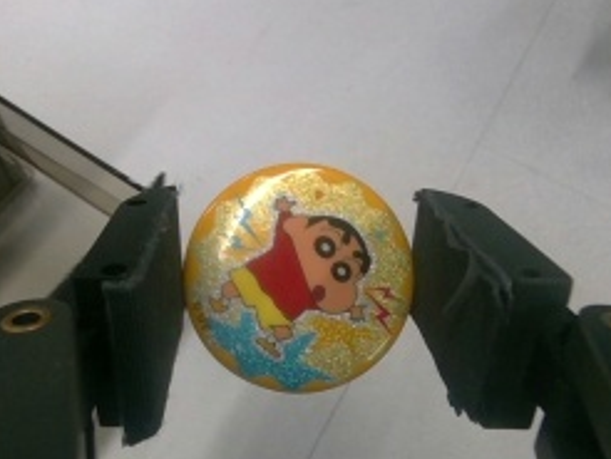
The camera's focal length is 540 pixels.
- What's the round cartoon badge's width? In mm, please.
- about 40 mm
